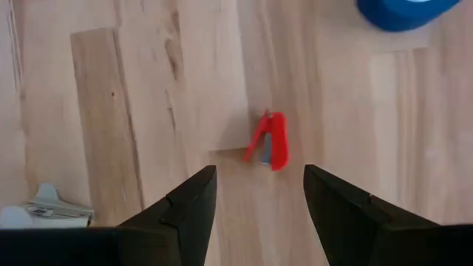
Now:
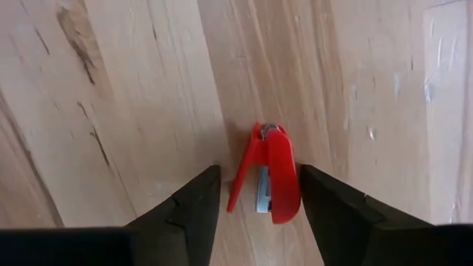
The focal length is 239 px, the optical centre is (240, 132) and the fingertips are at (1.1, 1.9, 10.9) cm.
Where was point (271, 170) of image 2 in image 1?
[273, 139]
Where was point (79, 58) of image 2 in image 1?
[171, 66]
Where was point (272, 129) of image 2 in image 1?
[276, 116]
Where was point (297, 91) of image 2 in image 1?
[293, 95]
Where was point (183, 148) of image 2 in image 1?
[221, 121]
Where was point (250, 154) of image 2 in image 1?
[260, 129]
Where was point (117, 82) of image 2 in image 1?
[189, 80]
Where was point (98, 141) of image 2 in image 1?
[171, 113]
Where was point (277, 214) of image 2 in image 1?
[274, 165]
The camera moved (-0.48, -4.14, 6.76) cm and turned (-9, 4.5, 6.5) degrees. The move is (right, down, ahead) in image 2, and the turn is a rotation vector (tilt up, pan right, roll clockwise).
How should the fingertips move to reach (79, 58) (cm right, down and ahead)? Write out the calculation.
Same point in image 1: (171, 66)
Lens distortion: small
Corrected for the turn = (171, 66) rotated by (9, -4.5, -6.5) degrees = (136, 31)
Disparity in x = 136 - 79 = 57 px
Pixels from centre = 136 - 240 = -104 px
Depth = (focal length * move right - pixels from centre * move ahead) / disparity = (239 * (-0.48) - (-104) * 6.76) / 57 = (-114.72 - (-703.04)) / 57 = 588.32 / 57 = 10.3 cm
Right of the camera ~ -7.1 cm
Down from the camera ~ -3.3 cm
Offset = (right, down, depth) - fingertips = (-7.1, -3.3, 10.3) - (1.1, 1.9, 10.9) = (-8.2, -5.2, -0.6) cm
Is that point where the fingertips would close? no
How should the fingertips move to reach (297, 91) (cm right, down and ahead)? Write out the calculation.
Same point in image 1: (293, 95)
Lens distortion: small
Corrected for the turn = (293, 95) rotated by (9, -4.5, -6.5) degrees = (269, 51)
Disparity in y = 51 - 91 = -40 px
Pixels from centre = 51 - 132 = -81 px
Depth = (focal length * move down - pixels from centre * move ahead) / disparity = (239 * (-4.14) - (-81) * 6.76) / (-40) = (-989.46 - (-547.56)) / (-40) = -441.9 / (-40) = 11.0 cm
Right of the camera = (x - centre x) * depth / focal length = (297 - 240) * 11.0 / 239 = 2.6 cm
Down from the camera = (y - centre y) * depth / focal length = (91 - 132) * 11.0 / 239 = -1.9 cm
Offset = (right, down, depth) - fingertips = (2.6, -1.9, 11.0) - (1.1, 1.9, 10.9) = (1.5, -3.8, 0.1) cm
Is that point where the fingertips would close? no
